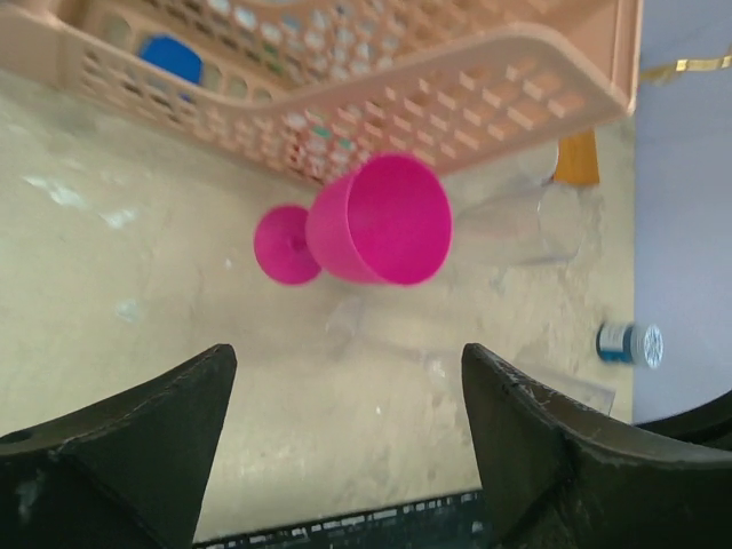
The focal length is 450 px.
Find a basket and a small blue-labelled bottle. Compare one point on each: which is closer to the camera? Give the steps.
Basket: pixel (295, 103), depth ~ 27.8 cm
Small blue-labelled bottle: pixel (631, 343), depth ~ 64.7 cm
Depths: 27.8 < 64.7
Answer: basket
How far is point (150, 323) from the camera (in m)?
0.343
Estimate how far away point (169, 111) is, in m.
0.319
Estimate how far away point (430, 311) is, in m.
0.504
